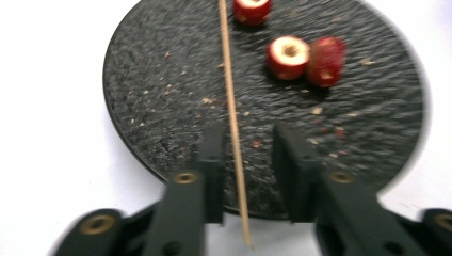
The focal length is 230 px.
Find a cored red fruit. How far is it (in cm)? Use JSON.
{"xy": [288, 50], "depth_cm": 15.4}
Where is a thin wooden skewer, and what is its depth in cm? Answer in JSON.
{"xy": [240, 173], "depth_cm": 12.3}
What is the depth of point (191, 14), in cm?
18.0
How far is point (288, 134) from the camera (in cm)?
9.0
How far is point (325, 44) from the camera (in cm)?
14.4
